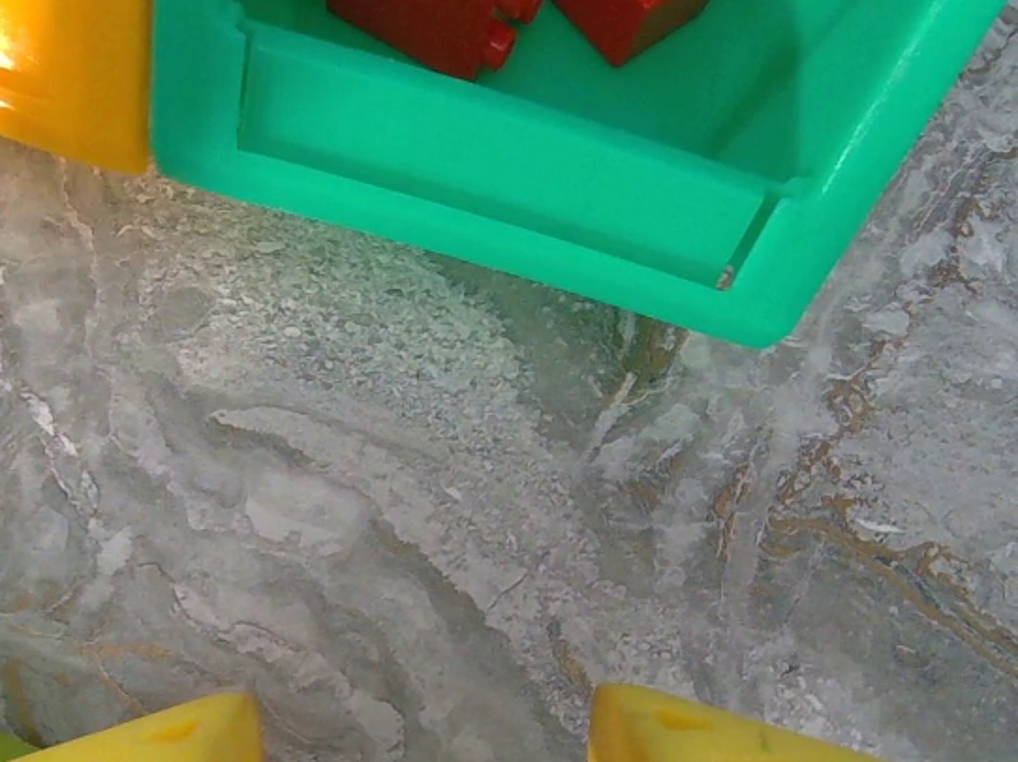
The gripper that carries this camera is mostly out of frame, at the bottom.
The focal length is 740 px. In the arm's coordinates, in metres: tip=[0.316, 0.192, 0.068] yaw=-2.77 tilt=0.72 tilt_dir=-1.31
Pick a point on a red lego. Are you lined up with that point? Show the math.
Red lego: at (461, 34)
Where the gripper would land if lowered straight down: (403, 701)
Gap right in the picture ~ 0.012 m
Gap up in the picture ~ 0.135 m
Picture right, in the arm's axes = (cos(yaw), sin(yaw)) = (cos(-2.77), sin(-2.77)) = (-0.932, -0.363)
Picture up, in the arm's axes = (-sin(yaw), cos(yaw)) = (0.363, -0.932)
Move = gap right * picture right + gap up * picture up = 0.012 * (-0.932, -0.363) + 0.135 * (0.363, -0.932) = (0.038, -0.130) m
Goal = tip + move = (0.316, 0.192) + (0.038, -0.130) = (0.354, 0.062) m
Distance to move = sqrt(0.038**2 + (-0.130)**2) = 0.135 m
Lined up (within 0.02 m)? 0.135 >= 0.02, so no
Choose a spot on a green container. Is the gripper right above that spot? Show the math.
Green container: at (690, 184)
Where the gripper would land if lowered straight down: (403, 701)
Gap right in the picture ~ 0.046 m
Gap up in the picture ~ 0.084 m
Picture right, in the arm's axes = (cos(yaw), sin(yaw)) = (cos(-2.77), sin(-2.77)) = (-0.932, -0.363)
Picture up, in the arm's axes = (-sin(yaw), cos(yaw)) = (0.363, -0.932)
Move = gap right * picture right + gap up * picture up = 0.046 * (-0.932, -0.363) + 0.084 * (0.363, -0.932) = (-0.012, -0.095) m
Goal = tip + move = (0.316, 0.192) + (-0.012, -0.095) = (0.304, 0.097) m
Distance to move = sqrt((-0.012)**2 + (-0.095)**2) = 0.096 m
Lined up (within 0.02 m)? 0.096 >= 0.02, so no
